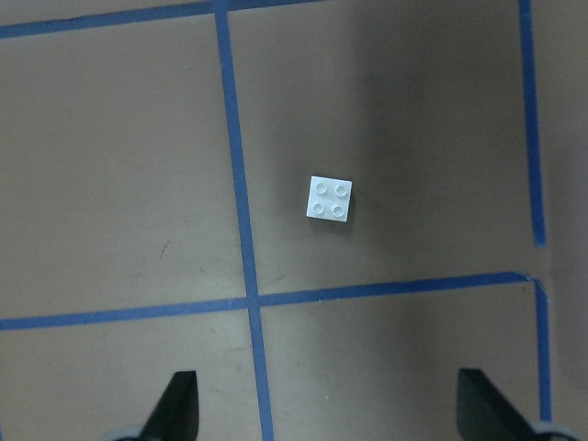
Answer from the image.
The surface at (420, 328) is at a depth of 36 cm.
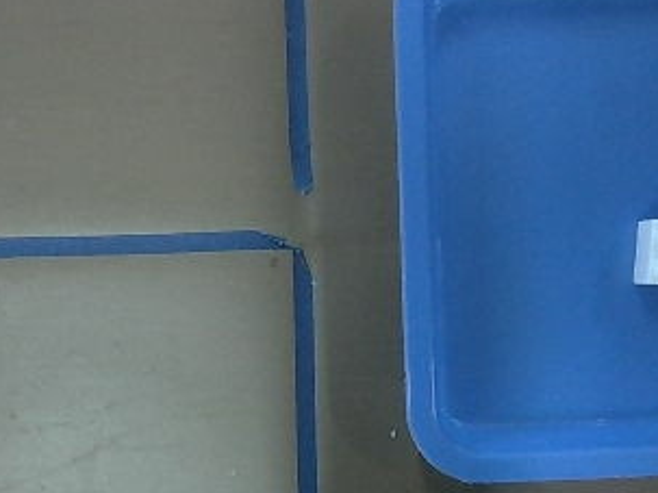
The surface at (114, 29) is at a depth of 51 cm.
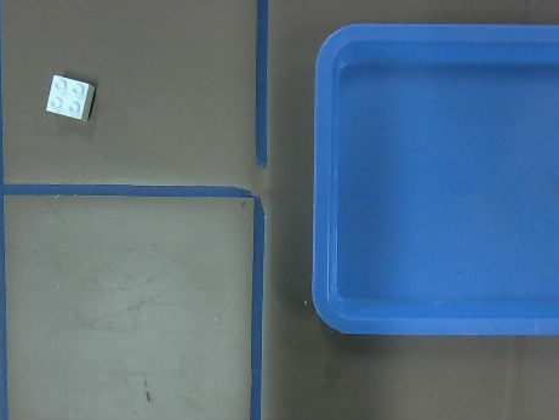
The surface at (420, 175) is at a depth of 52 cm.
